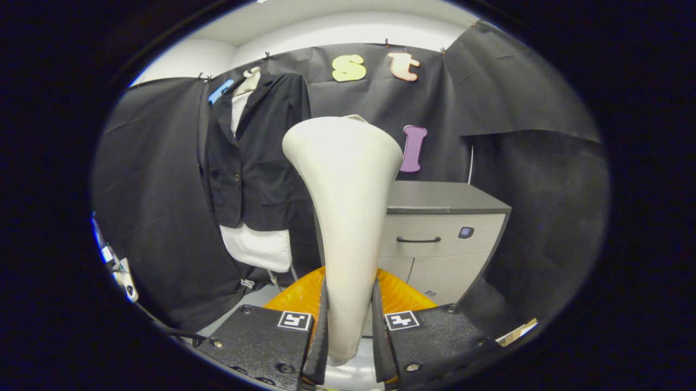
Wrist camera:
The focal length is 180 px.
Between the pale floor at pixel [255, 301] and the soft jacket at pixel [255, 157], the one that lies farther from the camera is the pale floor.
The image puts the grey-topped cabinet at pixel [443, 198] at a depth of 44.6cm.
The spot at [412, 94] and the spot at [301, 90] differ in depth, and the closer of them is the spot at [301, 90].
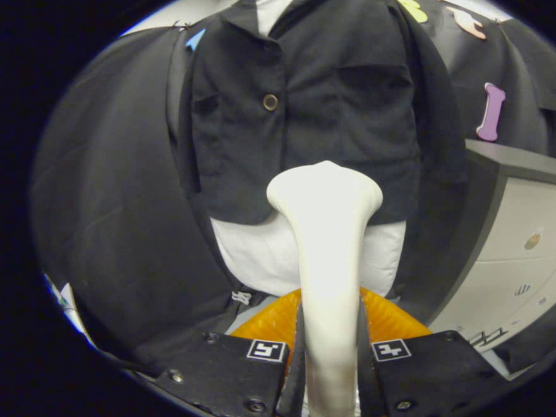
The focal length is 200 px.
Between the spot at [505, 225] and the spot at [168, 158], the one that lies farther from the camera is the spot at [168, 158].
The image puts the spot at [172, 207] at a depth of 84.6cm.
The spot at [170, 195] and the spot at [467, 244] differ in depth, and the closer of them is the spot at [467, 244].
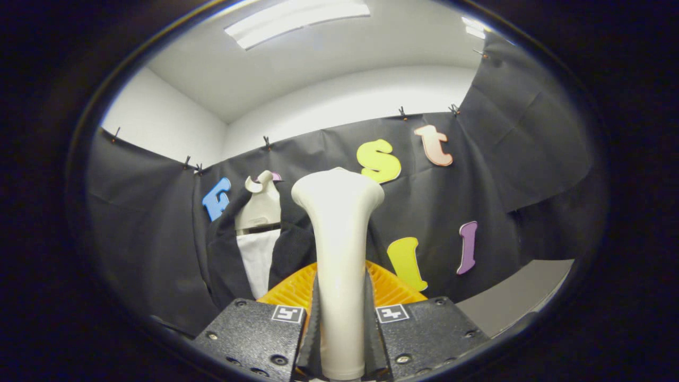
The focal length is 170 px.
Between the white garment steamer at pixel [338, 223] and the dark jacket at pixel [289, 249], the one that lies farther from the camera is the dark jacket.
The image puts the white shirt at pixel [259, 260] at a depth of 25.9cm.
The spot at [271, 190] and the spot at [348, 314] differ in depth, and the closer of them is the spot at [348, 314].
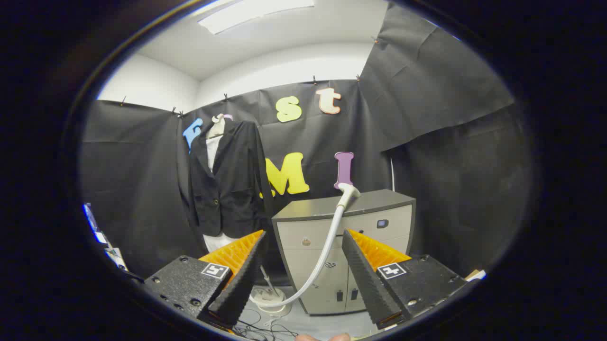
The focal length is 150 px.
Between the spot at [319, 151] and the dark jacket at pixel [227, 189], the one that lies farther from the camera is the spot at [319, 151].
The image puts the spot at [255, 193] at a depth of 63.6cm.
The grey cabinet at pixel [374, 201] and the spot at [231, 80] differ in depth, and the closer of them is the grey cabinet at pixel [374, 201].
